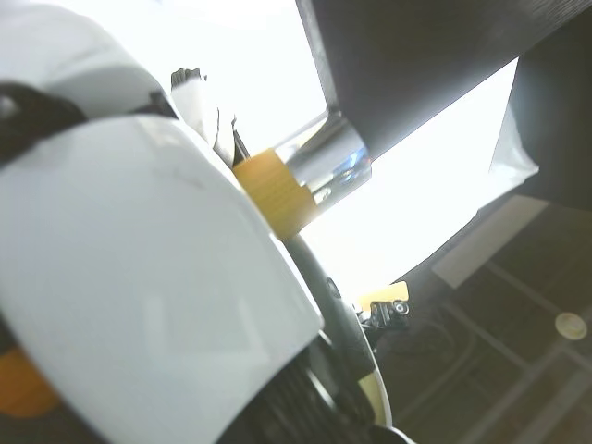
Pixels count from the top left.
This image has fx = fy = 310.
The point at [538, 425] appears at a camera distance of 1.5 m.
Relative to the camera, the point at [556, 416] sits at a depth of 1.5 m.
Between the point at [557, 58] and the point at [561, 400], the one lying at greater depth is the point at [561, 400].
